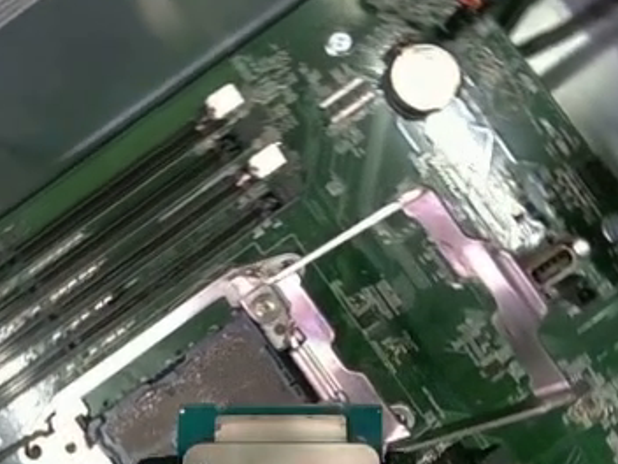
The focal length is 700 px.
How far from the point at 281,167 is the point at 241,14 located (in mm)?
45

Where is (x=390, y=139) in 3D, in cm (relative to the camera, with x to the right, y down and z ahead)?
(2.4, -2.8, 21.4)

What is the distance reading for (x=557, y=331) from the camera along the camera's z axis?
0.718 ft

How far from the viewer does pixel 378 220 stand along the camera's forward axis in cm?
21.4

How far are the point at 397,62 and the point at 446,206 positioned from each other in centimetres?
4.5

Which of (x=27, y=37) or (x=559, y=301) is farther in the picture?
(x=559, y=301)

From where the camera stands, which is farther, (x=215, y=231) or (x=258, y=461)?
(x=215, y=231)

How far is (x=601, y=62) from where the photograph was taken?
236 mm

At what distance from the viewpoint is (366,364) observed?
213mm

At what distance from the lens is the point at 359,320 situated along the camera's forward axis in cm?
21.3

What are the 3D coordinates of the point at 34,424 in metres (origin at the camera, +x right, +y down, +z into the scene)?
(-0.082, 0.057, 0.202)

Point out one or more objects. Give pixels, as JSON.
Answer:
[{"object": "motherboard socket", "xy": [183, 394]}]

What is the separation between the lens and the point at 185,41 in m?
0.175

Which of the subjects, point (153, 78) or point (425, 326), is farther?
point (425, 326)

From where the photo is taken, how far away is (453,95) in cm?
21.5

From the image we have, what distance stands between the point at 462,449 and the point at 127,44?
151 mm

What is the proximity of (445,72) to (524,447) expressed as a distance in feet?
0.376

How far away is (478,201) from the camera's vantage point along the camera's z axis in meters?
0.217
